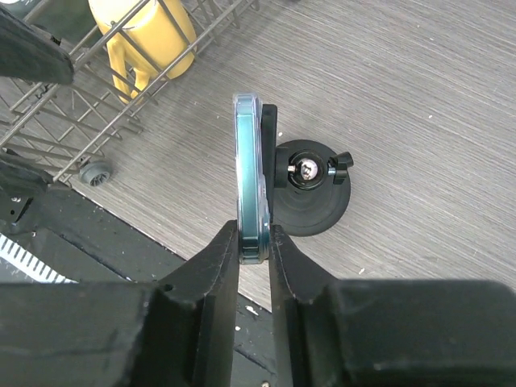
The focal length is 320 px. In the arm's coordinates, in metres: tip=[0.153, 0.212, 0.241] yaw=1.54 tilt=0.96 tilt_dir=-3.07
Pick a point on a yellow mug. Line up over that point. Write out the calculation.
Yellow mug: at (151, 30)
Where the gripper would land: (253, 231)
Error right in the image ≈ -0.103 m
Error up in the image ≈ 0.162 m
Image right, in the arm's axes = (cos(yaw), sin(yaw)) = (cos(1.54), sin(1.54)) = (0.031, 1.000)
Image up, in the arm's axes = (-sin(yaw), cos(yaw)) = (-1.000, 0.031)
Move = error right × image right + error up × image up = -0.103 × (0.031, 1.000) + 0.162 × (-1.000, 0.031) = (-0.165, -0.098) m
New position = tip + move = (0.153, 0.212) + (-0.165, -0.098) = (-0.012, 0.114) m
Length of the move = √((-0.165)² + (-0.098)²) = 0.192 m
Lined up to begin with (within 0.02 m)? 0.192 ≥ 0.02, so no
